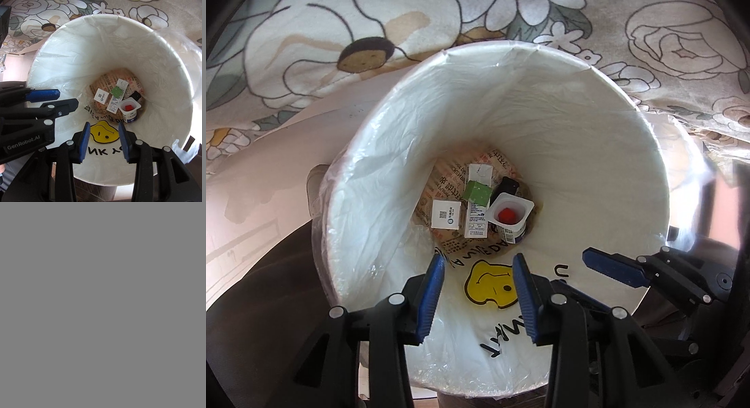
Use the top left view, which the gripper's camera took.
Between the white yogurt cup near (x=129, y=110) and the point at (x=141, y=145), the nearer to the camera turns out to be the point at (x=141, y=145).
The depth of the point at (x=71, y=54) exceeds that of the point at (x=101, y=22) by 7 cm.
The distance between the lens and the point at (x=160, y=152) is 6 cm.
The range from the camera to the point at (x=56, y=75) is 18 cm.
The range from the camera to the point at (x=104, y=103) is 32 cm.
